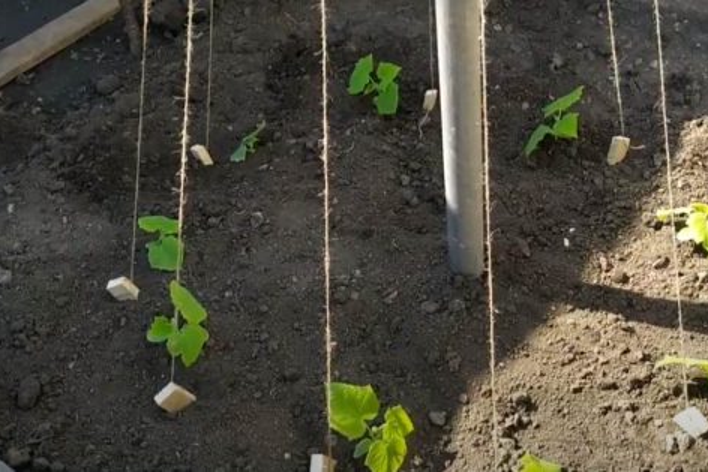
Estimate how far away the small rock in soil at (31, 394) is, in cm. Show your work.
Opposite edges: (29, 376), (29, 408)
Physical size ≈ 7.1 cm
Apparent size = 408 - 376 = 32 px
Focal length ≈ 1080 px
Distance = focal length × physical size / apparent size = 1080 × 7.1 / 32 = 239.6 cm
